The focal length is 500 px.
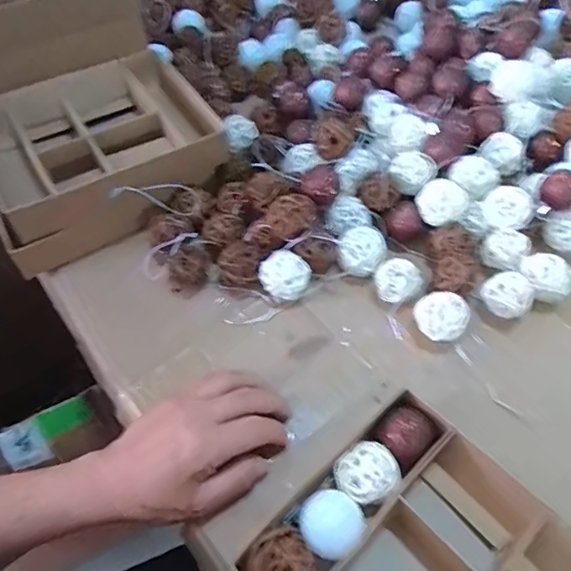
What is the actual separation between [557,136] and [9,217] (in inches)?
20.53

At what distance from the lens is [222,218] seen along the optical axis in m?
0.455

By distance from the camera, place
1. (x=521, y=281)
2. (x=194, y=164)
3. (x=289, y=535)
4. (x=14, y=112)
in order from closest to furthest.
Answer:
(x=289, y=535) < (x=521, y=281) < (x=194, y=164) < (x=14, y=112)

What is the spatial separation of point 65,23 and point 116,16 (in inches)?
2.17

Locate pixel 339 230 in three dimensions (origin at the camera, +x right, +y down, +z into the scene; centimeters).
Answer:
(4.9, -5.0, 45.0)

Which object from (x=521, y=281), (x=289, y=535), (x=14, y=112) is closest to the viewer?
(x=289, y=535)

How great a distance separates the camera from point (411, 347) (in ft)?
1.363

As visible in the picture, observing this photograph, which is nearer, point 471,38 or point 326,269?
point 326,269

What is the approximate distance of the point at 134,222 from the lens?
1.578 ft

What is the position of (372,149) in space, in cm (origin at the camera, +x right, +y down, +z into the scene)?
(8.7, -13.7, 50.1)

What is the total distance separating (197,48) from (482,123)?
0.340 m

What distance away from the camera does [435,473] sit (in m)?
0.358

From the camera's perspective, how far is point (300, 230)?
0.430m

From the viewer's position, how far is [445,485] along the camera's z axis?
0.355 meters

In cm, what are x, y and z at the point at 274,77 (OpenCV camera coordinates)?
(-1.4, -25.5, 61.0)

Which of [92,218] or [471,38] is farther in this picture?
[471,38]

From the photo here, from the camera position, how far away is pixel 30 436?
548 mm

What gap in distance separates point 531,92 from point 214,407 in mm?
442

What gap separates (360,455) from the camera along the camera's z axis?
1.096ft

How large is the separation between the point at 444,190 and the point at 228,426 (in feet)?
0.855

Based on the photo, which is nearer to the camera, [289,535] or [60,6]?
[289,535]

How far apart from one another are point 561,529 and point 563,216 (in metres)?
0.270

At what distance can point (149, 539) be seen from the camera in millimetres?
520
